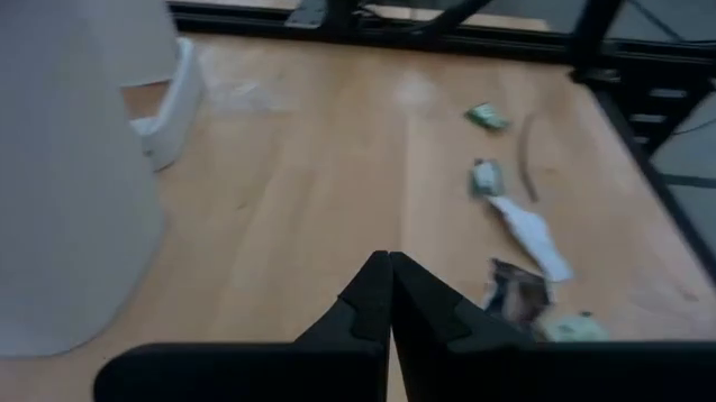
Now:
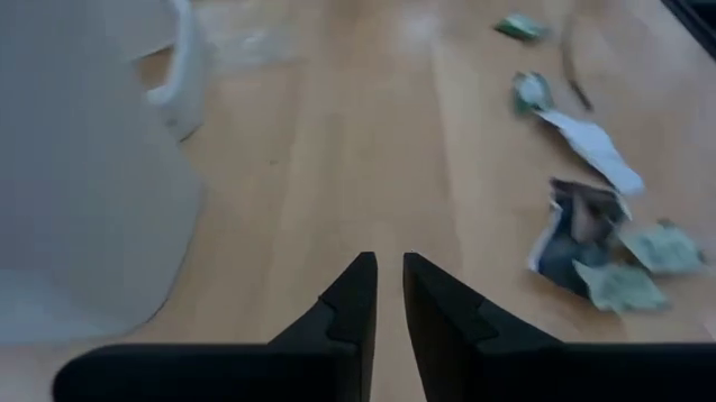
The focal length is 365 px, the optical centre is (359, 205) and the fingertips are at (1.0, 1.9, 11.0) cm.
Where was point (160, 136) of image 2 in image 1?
[137, 161]
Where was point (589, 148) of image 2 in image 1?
[528, 235]
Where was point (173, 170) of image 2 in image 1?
[141, 200]
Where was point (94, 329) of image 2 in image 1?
[28, 348]
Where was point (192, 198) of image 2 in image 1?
[154, 228]
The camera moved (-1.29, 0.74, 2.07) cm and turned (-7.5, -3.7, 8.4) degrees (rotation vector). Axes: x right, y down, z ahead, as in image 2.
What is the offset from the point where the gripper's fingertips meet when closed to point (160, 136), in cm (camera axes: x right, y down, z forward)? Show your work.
In image 1: (137, 161)
Lens distortion: small
Corrected for the turn = (137, 161) rotated by (7.5, 3.7, -8.4) degrees = (157, 145)
Shift in y = 145 - 136 = 9 px, too small to triangulate
Estimated depth ≈ 23.9 cm
Right of the camera ≈ -13.2 cm
Down from the camera ≈ -4.6 cm
Offset = (right, down, depth) - fingertips = (-13.2, -4.6, 23.9) - (1.0, 1.9, 11.0) = (-14.2, -6.5, 12.9) cm
Between the fingers? no
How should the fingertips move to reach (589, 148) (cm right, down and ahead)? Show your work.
In image 1: (528, 235)
Lens distortion: small
Corrected for the turn = (528, 235) rotated by (7.5, 3.7, -8.4) degrees = (557, 160)
Shift in x = 557 - 589 = -32 px
Pixels from centre = 557 - 359 = 198 px
Depth = (focal length · move right - pixels from centre · move ahead) / shift = (365 · (-1.29) - 198 · 2.07) / (-32) = (-470.85 - 409.86) / (-32) = -880.71 / (-32) = 27.5 cm
Right of the camera ≈ 17.5 cm
Down from the camera ≈ -4.3 cm
Offset = (right, down, depth) - fingertips = (17.5, -4.3, 27.5) - (1.0, 1.9, 11.0) = (16.5, -6.2, 16.5) cm
Between the fingers? no
